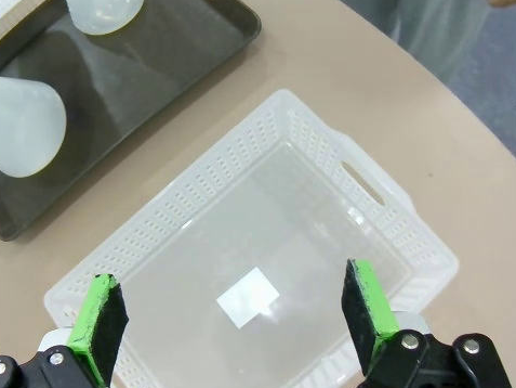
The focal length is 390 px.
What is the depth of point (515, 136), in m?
1.229
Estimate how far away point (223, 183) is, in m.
0.384
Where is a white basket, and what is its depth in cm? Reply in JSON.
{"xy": [282, 134], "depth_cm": 38.9}
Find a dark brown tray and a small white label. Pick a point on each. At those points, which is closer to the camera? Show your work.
Dark brown tray: pixel (116, 79), depth ≈ 45.3 cm
Small white label: pixel (251, 296), depth ≈ 36.3 cm
Compare the depths: 36.3 < 45.3
Closer to the camera: small white label
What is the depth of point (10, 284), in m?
0.408
